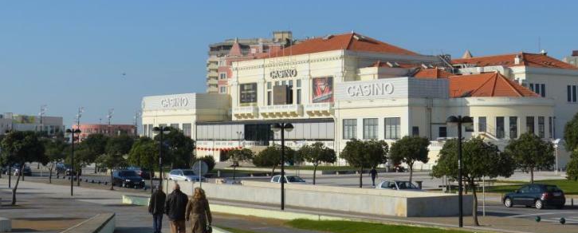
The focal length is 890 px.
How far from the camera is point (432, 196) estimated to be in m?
39.9

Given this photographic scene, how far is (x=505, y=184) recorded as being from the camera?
66845mm

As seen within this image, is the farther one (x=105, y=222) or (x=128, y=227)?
(x=128, y=227)

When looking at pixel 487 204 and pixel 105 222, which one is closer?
pixel 105 222

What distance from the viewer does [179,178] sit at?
65.7 meters

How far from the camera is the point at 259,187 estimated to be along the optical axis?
2031 inches

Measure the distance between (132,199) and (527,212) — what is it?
73.4 feet

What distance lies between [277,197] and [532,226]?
1892 cm

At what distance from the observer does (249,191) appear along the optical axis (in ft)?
172

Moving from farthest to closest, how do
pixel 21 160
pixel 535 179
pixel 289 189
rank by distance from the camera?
pixel 535 179 → pixel 21 160 → pixel 289 189

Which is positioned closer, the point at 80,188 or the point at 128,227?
the point at 128,227

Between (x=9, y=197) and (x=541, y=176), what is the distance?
4502 centimetres

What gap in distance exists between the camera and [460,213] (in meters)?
32.3

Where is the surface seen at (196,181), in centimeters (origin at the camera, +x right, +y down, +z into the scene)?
(-610, 428, 5879)

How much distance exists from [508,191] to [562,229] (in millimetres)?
26641

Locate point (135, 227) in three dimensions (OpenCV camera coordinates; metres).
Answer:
(-5.55, 4.00, 32.35)

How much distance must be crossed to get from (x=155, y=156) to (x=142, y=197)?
1894 centimetres

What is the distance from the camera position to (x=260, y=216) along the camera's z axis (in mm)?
40558

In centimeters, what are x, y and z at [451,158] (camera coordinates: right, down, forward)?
(664, 171, 3629)

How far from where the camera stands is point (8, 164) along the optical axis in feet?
209

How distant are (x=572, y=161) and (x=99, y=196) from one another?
1457 inches

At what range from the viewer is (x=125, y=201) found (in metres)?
52.0

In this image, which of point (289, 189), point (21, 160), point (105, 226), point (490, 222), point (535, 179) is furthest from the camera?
point (535, 179)
